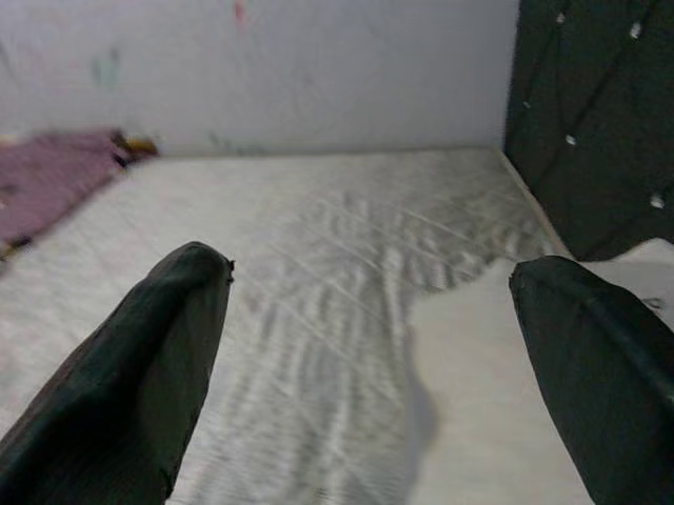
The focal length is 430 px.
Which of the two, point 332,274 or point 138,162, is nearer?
point 332,274

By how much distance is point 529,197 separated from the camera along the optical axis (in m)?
0.899

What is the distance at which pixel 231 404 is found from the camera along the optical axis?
21.18 inches

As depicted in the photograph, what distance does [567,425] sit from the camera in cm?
8.3

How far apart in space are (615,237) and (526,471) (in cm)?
44.0

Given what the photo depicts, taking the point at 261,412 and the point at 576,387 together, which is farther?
the point at 261,412

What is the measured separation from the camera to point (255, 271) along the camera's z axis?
0.776 m

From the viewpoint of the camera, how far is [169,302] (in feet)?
0.231

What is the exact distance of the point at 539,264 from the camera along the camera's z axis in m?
0.097

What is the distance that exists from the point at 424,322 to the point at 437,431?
0.159m

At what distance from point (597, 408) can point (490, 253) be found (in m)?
0.726

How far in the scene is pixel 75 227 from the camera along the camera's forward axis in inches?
38.78

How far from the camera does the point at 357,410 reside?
0.520 meters

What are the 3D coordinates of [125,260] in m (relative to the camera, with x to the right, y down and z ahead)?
(-0.416, 0.021, 0.848)

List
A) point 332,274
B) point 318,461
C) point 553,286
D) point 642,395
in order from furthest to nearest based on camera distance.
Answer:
point 332,274, point 318,461, point 553,286, point 642,395

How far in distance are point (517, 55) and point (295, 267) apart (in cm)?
73.0

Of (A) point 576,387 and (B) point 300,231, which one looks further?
(B) point 300,231

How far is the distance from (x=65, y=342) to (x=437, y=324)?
1.845ft

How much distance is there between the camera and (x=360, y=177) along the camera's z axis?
42.33 inches

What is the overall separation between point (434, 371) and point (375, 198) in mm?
608

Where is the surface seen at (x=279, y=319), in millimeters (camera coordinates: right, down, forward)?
(-88, 108, 665)

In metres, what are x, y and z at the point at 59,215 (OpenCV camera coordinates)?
(-0.661, -0.083, 1.025)

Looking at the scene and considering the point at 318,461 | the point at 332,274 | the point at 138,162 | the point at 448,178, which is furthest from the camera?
the point at 138,162
